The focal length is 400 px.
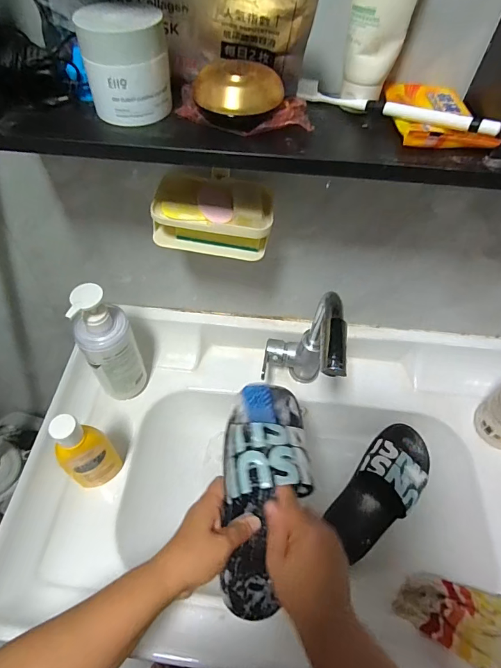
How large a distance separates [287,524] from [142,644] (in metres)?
0.26

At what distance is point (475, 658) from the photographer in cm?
48.2

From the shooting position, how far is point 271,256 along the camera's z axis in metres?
0.59

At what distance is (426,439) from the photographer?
2.281ft

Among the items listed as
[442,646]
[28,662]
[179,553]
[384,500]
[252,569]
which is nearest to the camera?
[28,662]

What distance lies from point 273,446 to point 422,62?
408mm

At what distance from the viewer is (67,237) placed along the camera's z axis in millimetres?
589

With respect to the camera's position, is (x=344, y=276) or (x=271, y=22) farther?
(x=344, y=276)

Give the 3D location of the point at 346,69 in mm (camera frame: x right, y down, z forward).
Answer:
(87, -240, 354)

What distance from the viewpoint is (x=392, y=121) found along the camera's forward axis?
1.165 ft

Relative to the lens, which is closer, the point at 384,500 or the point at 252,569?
the point at 252,569

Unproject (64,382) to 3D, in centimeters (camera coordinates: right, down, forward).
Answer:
(-31.4, 8.0, 65.8)

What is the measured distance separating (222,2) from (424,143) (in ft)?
0.67

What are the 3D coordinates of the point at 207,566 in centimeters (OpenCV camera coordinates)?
(-4.2, 22.7, 39.4)

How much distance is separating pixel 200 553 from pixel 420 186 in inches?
19.42

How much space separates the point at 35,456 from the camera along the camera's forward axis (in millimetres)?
584

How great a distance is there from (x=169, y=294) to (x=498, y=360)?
1.916 feet

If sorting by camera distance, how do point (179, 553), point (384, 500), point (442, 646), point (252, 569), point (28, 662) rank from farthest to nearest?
point (384, 500) > point (442, 646) > point (252, 569) > point (179, 553) > point (28, 662)

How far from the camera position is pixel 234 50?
1.187 ft

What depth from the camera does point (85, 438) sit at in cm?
48.7

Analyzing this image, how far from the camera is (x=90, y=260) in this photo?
62.4 cm

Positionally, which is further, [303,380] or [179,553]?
[303,380]

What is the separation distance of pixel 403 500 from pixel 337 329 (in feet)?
1.11
